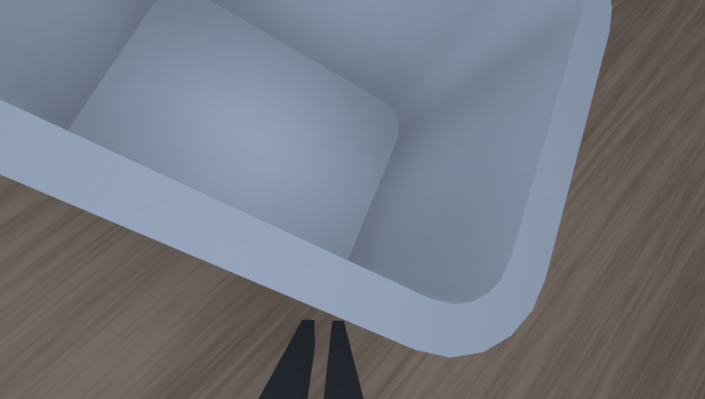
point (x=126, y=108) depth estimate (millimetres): 118
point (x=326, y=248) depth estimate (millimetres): 131
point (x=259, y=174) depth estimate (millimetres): 128
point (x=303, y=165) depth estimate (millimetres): 133
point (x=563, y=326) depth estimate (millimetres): 161
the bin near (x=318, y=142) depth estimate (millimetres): 136
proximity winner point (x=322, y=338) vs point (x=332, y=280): point (x=332, y=280)
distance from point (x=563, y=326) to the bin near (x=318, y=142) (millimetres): 123
